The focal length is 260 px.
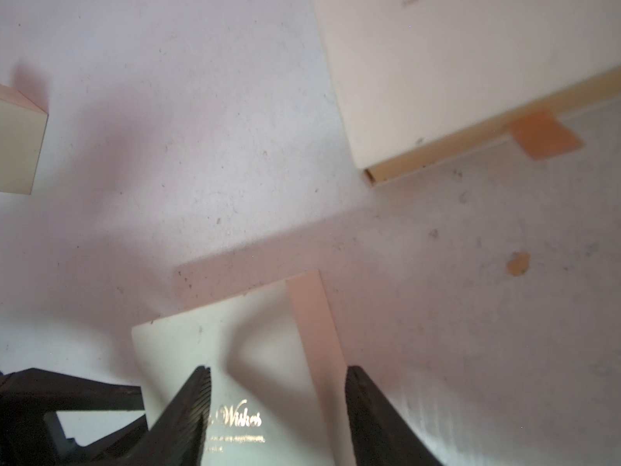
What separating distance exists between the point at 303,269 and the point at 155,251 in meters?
0.104

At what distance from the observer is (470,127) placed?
79 mm

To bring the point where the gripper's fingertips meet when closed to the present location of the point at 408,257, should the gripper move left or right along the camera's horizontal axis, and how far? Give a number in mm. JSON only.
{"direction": "right", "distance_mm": 52}

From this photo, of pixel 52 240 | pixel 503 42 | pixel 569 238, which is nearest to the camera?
pixel 503 42

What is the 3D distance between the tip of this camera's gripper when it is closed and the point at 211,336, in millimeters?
31

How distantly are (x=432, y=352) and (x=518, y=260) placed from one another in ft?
0.144

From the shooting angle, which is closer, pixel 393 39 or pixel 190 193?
pixel 393 39

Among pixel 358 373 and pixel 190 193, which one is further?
pixel 190 193

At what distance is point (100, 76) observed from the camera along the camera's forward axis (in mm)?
187

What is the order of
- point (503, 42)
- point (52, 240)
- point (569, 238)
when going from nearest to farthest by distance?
1. point (503, 42)
2. point (569, 238)
3. point (52, 240)

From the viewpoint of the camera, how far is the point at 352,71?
88mm

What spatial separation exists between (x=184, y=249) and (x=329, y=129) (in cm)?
10.6

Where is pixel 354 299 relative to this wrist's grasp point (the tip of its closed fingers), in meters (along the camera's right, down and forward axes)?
(0.031, -0.022, 0.027)

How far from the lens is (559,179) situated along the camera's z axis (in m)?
0.100

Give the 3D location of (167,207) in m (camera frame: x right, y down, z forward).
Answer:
(-0.093, -0.015, 0.158)

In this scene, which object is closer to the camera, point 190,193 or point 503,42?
point 503,42

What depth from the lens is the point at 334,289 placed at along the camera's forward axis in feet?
0.406

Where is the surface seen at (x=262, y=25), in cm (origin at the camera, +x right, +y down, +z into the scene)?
(-2.6, -10.3, 13.7)

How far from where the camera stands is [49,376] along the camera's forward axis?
122mm

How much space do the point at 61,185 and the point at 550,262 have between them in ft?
1.064

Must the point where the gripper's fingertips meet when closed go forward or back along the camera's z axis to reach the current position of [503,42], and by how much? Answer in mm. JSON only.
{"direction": "back", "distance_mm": 19}

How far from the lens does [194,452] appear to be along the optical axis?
7.6 centimetres

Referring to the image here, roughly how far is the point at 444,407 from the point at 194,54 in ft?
0.693

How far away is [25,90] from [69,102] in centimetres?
9.3

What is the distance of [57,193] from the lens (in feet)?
0.681

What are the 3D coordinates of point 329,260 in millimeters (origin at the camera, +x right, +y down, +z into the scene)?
(8, 12, 124)

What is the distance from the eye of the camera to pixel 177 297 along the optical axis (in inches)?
6.06
